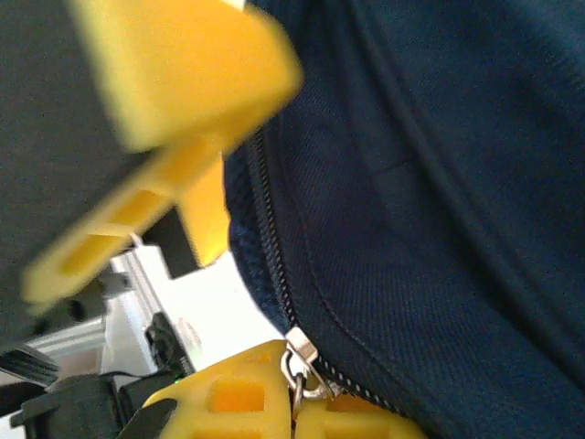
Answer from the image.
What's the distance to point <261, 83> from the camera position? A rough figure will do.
approx. 6 cm

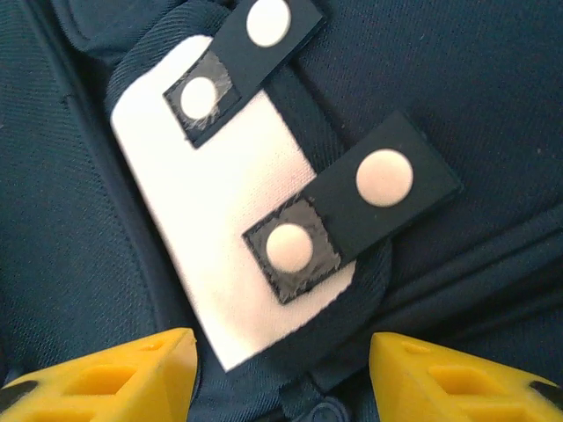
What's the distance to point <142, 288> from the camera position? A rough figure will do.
approx. 12 cm

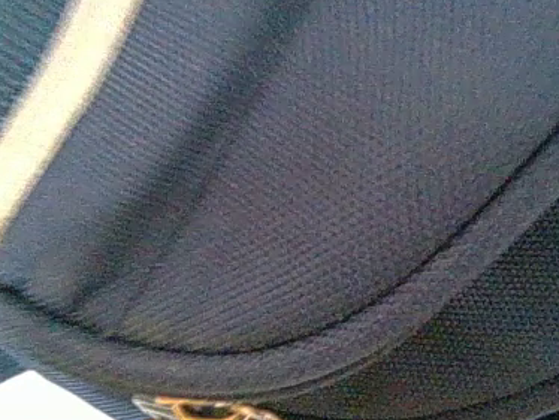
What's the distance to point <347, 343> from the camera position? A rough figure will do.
approx. 7 cm

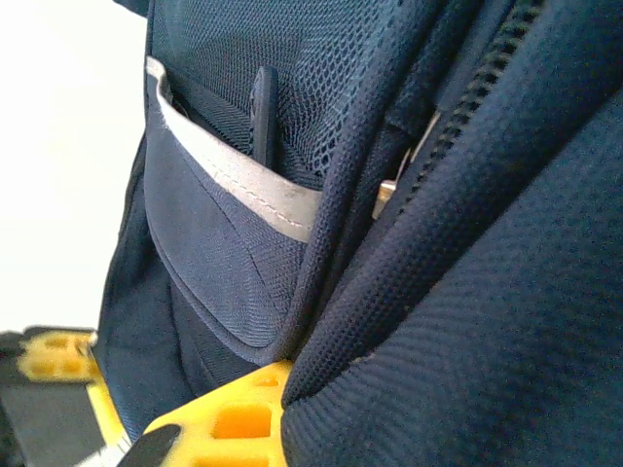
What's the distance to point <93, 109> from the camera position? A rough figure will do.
approx. 47 cm

